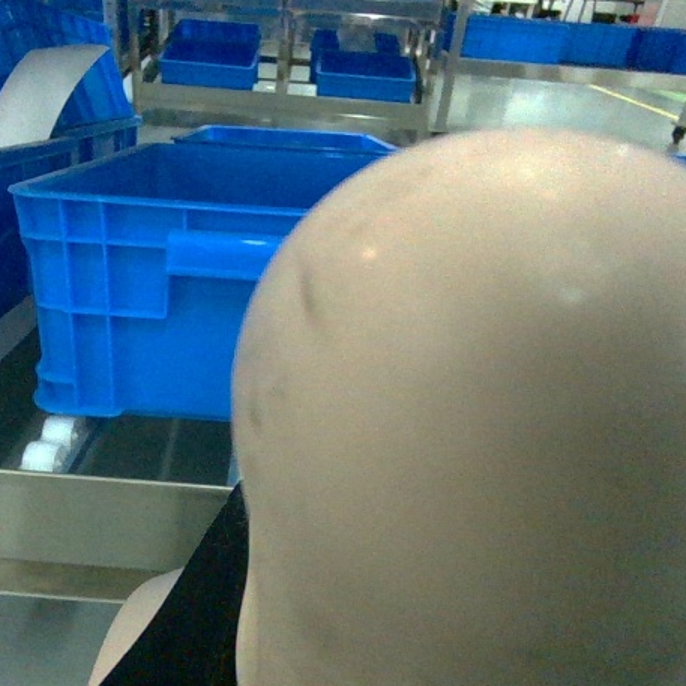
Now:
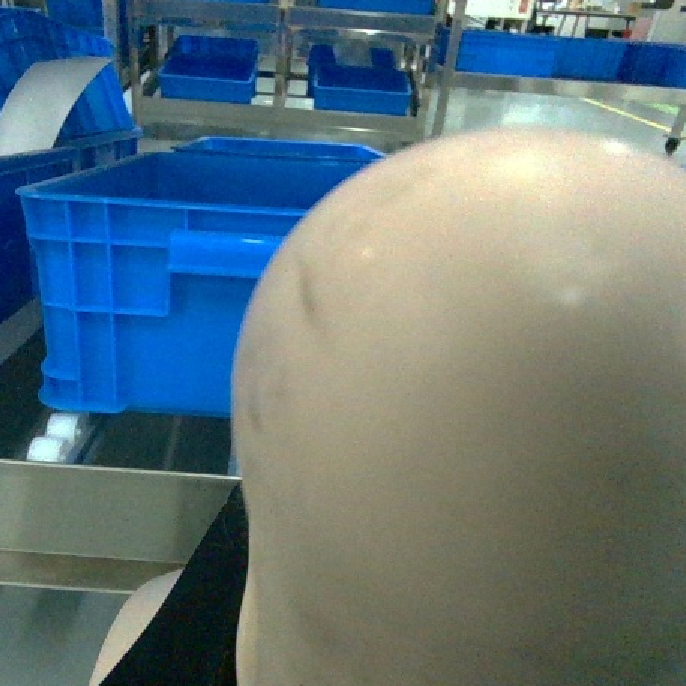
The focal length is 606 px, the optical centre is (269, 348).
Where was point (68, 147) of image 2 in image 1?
[65, 138]
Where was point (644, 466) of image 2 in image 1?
on the gripper
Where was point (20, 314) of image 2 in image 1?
[16, 312]
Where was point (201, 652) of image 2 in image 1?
on the gripper
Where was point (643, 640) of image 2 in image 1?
on the gripper
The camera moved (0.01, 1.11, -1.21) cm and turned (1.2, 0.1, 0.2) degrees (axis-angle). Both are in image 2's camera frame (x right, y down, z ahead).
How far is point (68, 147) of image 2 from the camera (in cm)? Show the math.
In image 1: (65, 138)
Lens distortion: small
Without the rotation = (65, 138) rotated by (-1.2, -0.1, -0.2) degrees = (65, 153)
Parallax in y = 153 − 147 = 6 px, too small to triangulate
Estimated depth ≈ 71.6 cm
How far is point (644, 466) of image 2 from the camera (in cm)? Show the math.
In image 1: it moves with the camera, so can't triangulate
Estimated depth ≈ 5.2 cm
